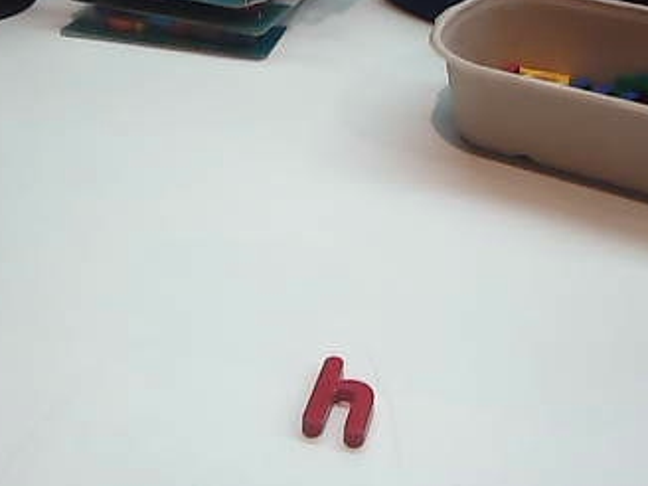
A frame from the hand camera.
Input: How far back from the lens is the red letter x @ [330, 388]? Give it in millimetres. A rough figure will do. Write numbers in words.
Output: two hundred ninety-five millimetres
